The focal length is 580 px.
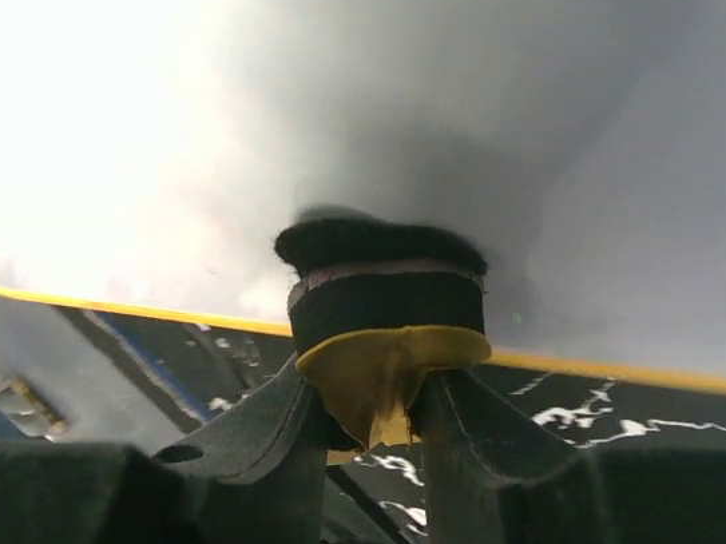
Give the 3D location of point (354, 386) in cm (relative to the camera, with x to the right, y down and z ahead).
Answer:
(-0.2, 2.4, 12.3)

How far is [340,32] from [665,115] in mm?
80

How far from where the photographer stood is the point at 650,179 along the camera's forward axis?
0.13 meters

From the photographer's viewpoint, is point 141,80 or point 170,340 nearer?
point 141,80

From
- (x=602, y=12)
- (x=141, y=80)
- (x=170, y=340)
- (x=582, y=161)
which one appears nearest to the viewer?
(x=602, y=12)

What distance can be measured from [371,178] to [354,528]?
276 millimetres

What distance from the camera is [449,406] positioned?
0.10 meters

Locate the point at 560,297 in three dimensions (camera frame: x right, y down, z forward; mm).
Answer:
(56, 7, 161)

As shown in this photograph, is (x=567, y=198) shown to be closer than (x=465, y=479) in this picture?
No

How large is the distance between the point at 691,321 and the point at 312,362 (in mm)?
97

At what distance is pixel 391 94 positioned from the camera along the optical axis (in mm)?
150

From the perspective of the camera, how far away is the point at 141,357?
37.7 centimetres

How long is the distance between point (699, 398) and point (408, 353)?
9.3cm

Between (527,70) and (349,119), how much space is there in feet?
0.17

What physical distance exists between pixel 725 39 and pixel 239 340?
234 mm

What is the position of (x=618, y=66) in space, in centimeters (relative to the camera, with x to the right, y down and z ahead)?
(5.2, -4.2, 11.6)

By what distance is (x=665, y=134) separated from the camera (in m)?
0.12

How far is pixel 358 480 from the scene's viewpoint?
1.036 feet

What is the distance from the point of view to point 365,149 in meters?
0.17

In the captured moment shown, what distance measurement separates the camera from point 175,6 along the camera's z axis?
0.557ft

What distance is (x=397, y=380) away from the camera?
124mm

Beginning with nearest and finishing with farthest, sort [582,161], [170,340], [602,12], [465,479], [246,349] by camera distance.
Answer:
[465,479] < [602,12] < [582,161] < [246,349] < [170,340]
